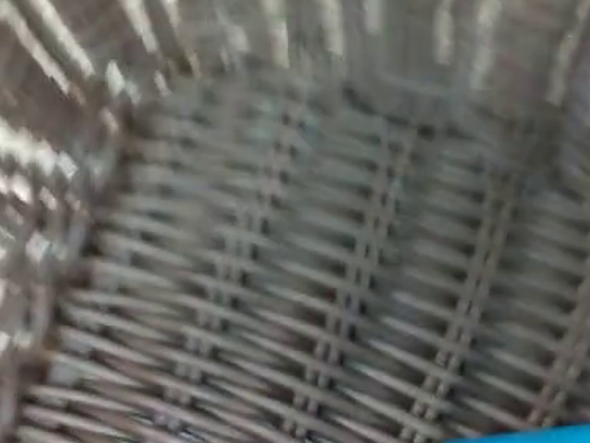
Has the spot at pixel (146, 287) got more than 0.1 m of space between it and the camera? yep
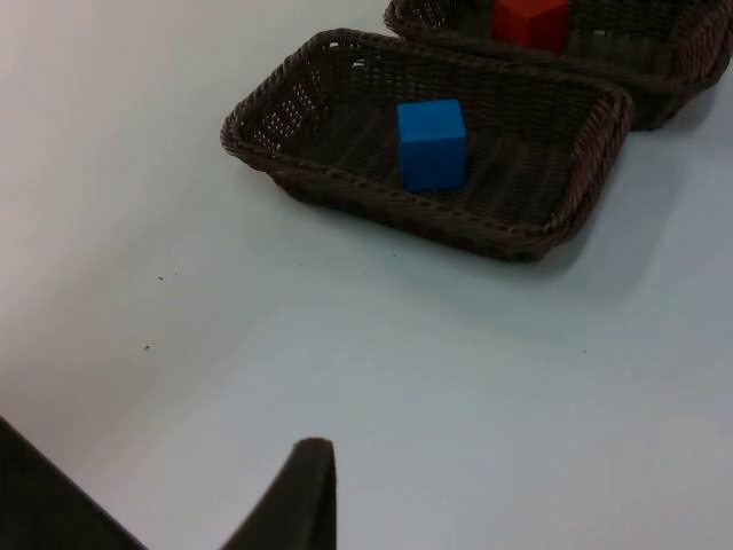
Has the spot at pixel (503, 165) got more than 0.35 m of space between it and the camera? yep
